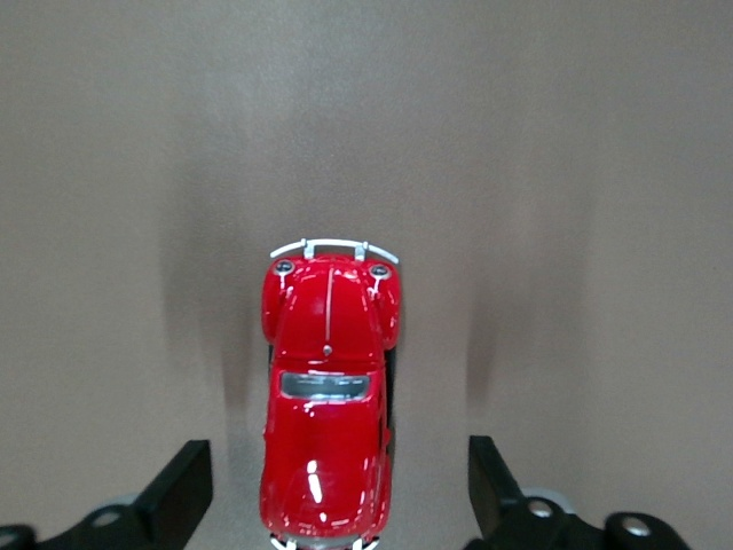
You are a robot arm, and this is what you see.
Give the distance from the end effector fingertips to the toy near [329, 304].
62 millimetres from the fingertips.
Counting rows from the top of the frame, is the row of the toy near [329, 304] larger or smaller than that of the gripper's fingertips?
The row number is smaller for the toy near [329, 304].
